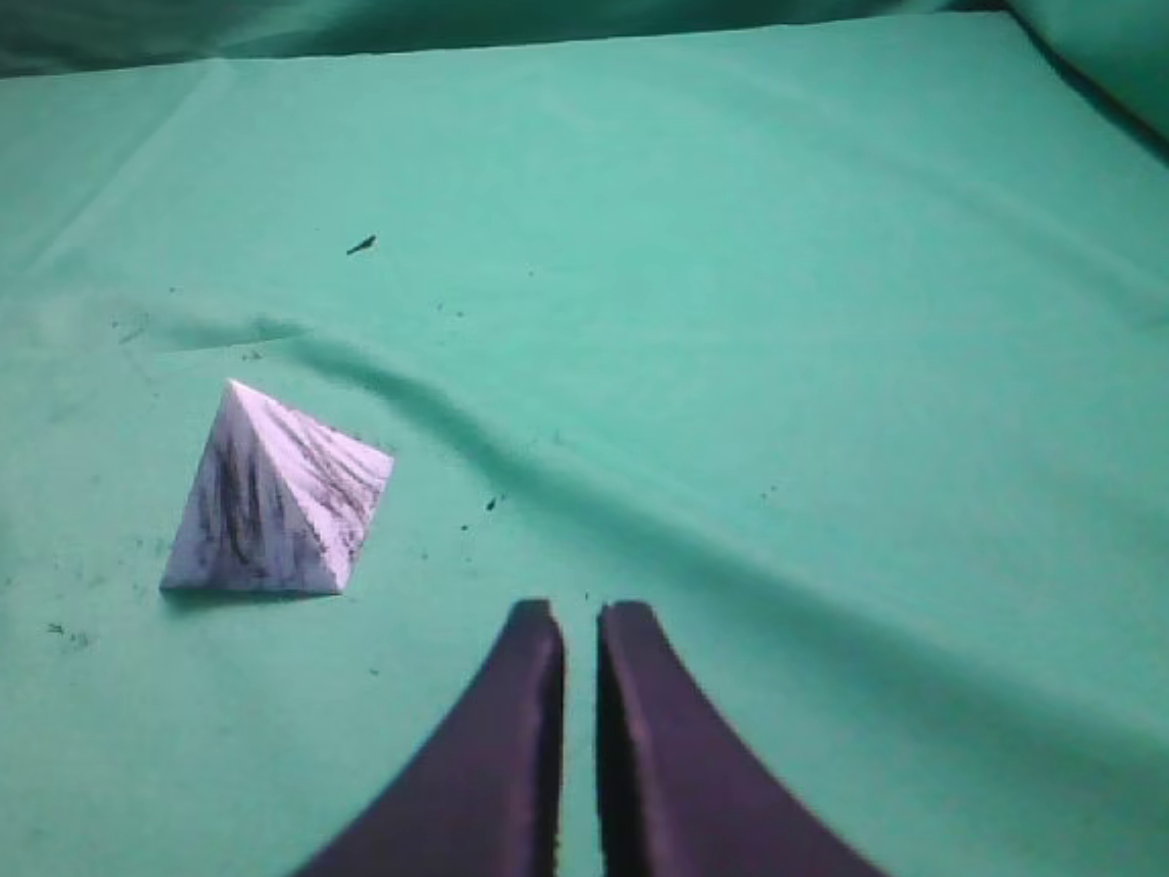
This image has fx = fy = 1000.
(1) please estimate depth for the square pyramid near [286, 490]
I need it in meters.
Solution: 0.299m
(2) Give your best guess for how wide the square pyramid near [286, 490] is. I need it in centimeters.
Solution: 5.3cm
